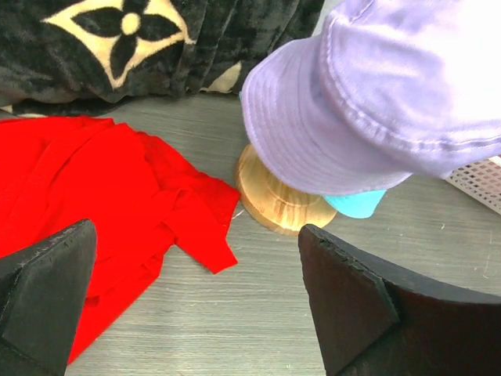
Right now, the lavender hat is 13 cm from the gripper tips.
To reach the wooden hat stand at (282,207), the hand has to go right.
Measured from the camera, the wooden hat stand is 44 cm away.
